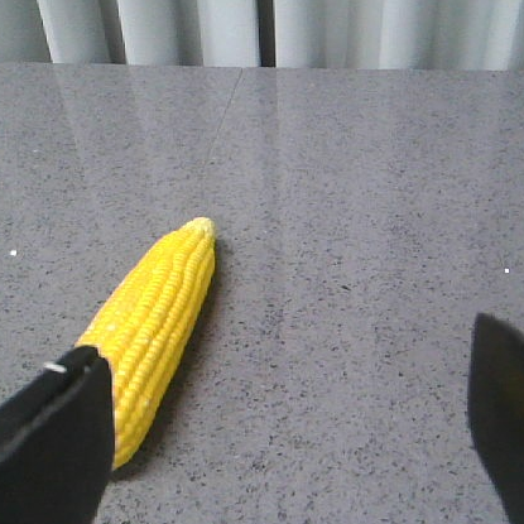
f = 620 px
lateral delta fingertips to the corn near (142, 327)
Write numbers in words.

Left: seven centimetres

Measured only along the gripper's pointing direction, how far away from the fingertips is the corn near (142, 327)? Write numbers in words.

Seventeen centimetres

